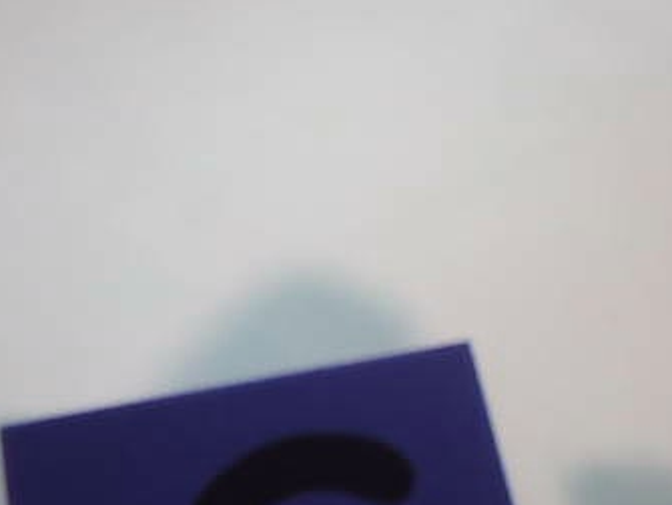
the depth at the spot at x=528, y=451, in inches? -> 5.9 in
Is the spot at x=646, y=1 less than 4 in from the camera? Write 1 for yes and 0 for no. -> 0
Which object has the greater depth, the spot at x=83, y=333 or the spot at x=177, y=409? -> The spot at x=83, y=333
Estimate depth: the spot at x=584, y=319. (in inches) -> 6.4 in
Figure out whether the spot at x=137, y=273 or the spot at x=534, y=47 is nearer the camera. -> The spot at x=137, y=273
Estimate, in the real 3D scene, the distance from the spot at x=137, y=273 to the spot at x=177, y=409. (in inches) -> 2.4 in
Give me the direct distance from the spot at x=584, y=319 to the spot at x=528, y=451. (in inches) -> 1.1 in
